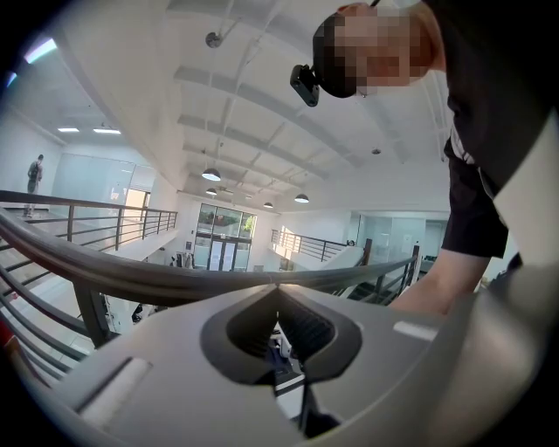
The surface at 387,224 lies at a distance from the surface at 285,167 of about 14.7 feet.
Of the pair the surface at 285,167 and the surface at 253,238, the one farther out is the surface at 253,238.
The surface at 387,224 appears at a camera distance of 13.5 feet.
Looking at the surface at 170,195 and the surface at 203,125, the camera sits closer to the surface at 203,125.
Relative to the camera, the surface at 341,204 sits at a depth of 14.2 feet.
Relative to the camera, the surface at 383,191 sits at a depth of 10.3 feet.
As the crow flies, the surface at 341,204 to the surface at 170,195 is 22.7 feet.
